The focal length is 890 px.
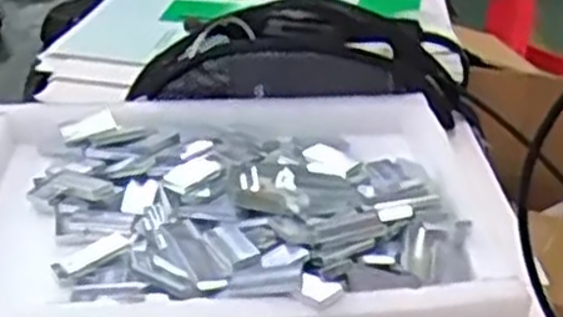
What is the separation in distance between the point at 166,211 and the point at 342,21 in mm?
339

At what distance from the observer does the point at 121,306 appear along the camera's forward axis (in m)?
0.496

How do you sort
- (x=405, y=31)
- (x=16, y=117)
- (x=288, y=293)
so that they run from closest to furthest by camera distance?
(x=288, y=293) < (x=16, y=117) < (x=405, y=31)

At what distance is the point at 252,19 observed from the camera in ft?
2.675

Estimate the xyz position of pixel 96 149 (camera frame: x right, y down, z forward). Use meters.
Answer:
(-0.139, -0.007, 0.669)

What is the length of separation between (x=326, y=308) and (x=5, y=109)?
34.2cm

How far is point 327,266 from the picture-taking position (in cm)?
52.6

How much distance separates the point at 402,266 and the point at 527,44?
190.4 cm

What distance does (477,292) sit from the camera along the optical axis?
50.3 centimetres

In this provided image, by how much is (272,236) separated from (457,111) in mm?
295

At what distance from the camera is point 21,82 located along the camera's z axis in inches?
34.90

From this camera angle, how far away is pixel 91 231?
589 mm

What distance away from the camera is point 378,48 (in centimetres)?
75.3

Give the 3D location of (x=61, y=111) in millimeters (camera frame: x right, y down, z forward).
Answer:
(-180, -38, 729)

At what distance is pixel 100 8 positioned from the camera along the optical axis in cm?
103.8

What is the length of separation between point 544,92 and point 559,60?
0.830m

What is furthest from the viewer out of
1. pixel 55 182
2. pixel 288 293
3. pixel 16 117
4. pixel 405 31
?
pixel 405 31

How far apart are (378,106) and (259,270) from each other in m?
0.253

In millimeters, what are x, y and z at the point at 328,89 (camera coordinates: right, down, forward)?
(39, -56, 734)

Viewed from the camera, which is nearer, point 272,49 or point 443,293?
point 443,293

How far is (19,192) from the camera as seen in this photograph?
634mm

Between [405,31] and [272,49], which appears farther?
[405,31]
